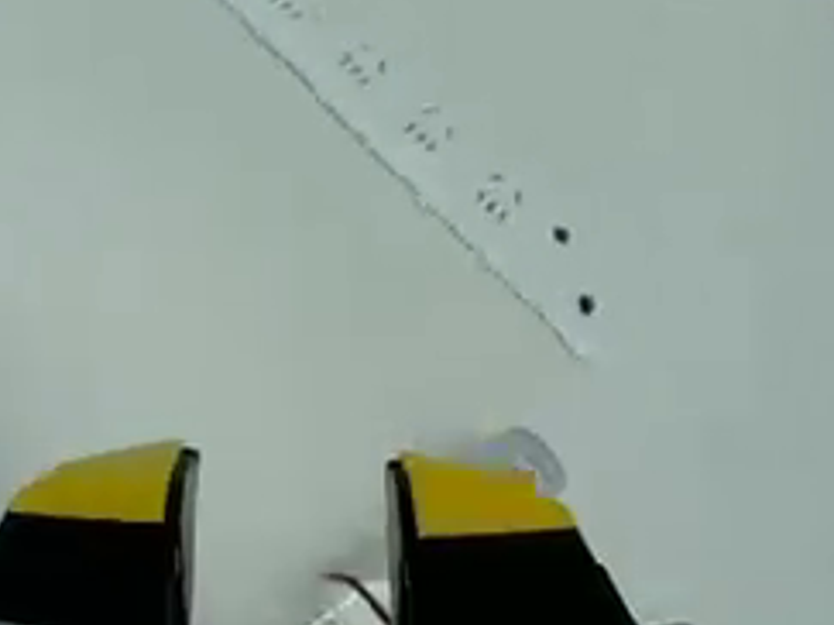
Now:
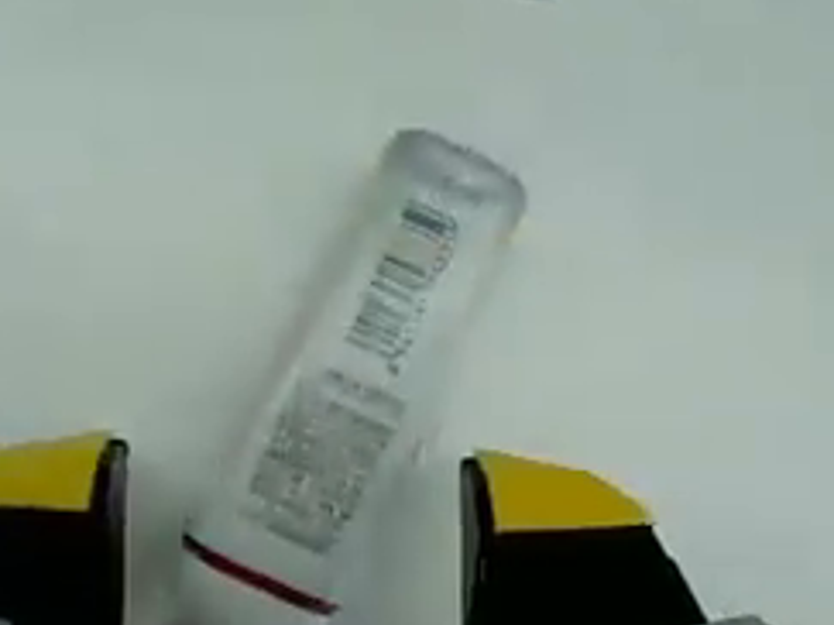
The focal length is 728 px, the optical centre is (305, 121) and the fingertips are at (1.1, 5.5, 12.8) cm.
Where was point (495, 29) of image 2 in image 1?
[545, 374]
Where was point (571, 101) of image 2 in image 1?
[585, 433]
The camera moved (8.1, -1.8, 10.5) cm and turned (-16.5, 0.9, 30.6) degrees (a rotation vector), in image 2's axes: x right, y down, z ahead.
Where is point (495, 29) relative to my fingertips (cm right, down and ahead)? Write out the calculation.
Match in image 1: (545, 374)
Lens distortion: too large to triangulate
Depth by eye ≈ 17.1 cm
Right of the camera = (x - centre x) * depth / focal length = (495 - 305) * 17.1 / 728 = 4.5 cm
Down from the camera = (y - centre y) * depth / focal length = (29 - 121) * 17.1 / 728 = -2.2 cm
Offset = (right, down, depth) - fingertips = (4.5, -2.2, 17.1) - (1.1, 5.5, 12.8) = (3.4, -7.7, 4.3) cm
If I closed now, would that point be between the fingertips? no
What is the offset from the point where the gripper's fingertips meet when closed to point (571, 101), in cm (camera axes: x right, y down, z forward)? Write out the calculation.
Match in image 1: (585, 433)
Lens distortion: too large to triangulate
Depth by eye ≈ 16.5 cm
Right of the camera ≈ 6.3 cm
Down from the camera ≈ -0.5 cm
Offset = (right, down, depth) - fingertips = (6.3, -0.5, 16.5) - (1.1, 5.5, 12.8) = (5.2, -6.0, 3.7) cm
If I closed now, would that point be between the fingertips? no
